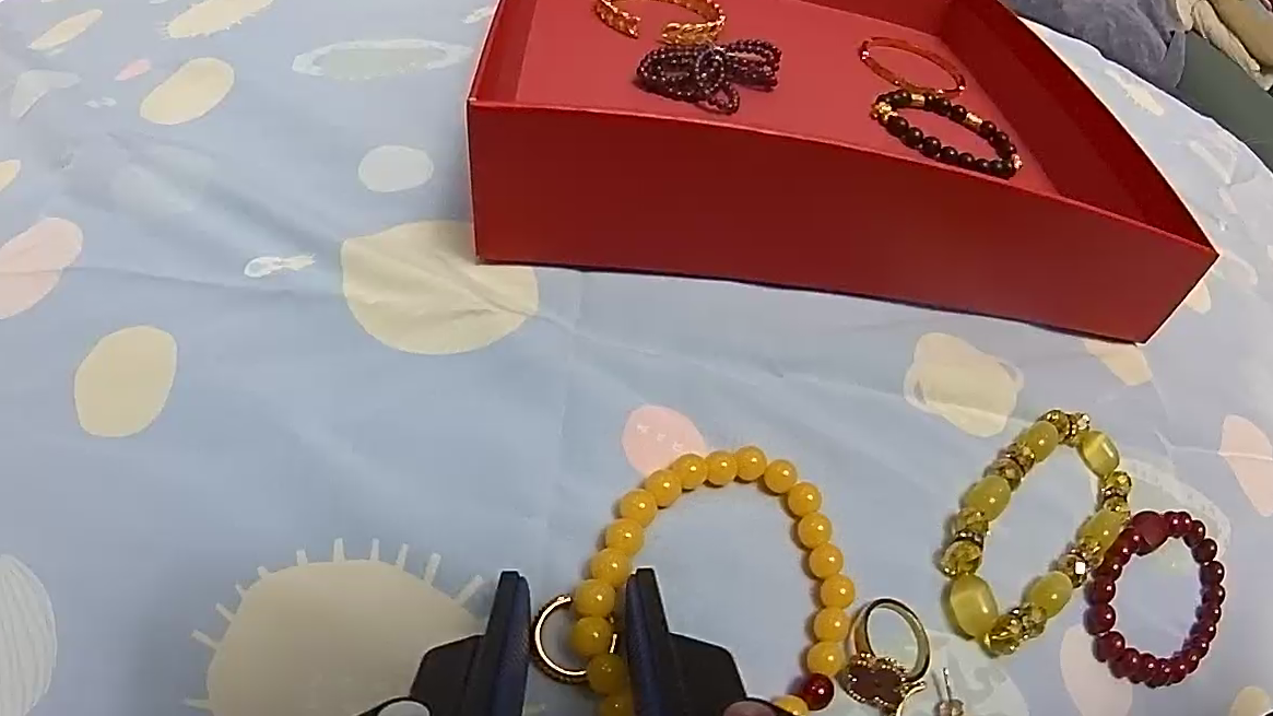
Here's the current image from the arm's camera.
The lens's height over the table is 12.7 centimetres.
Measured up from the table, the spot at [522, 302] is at 0.0 centimetres.
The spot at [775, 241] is 1.8 centimetres above the table.
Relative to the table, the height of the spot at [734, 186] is 3.4 centimetres.
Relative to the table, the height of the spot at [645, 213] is 2.2 centimetres.
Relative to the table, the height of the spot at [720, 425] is 0.0 centimetres.
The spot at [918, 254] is 2.1 centimetres above the table.
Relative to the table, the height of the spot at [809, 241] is 2.0 centimetres.
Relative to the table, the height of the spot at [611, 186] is 2.9 centimetres.
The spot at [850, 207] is 3.3 centimetres above the table.
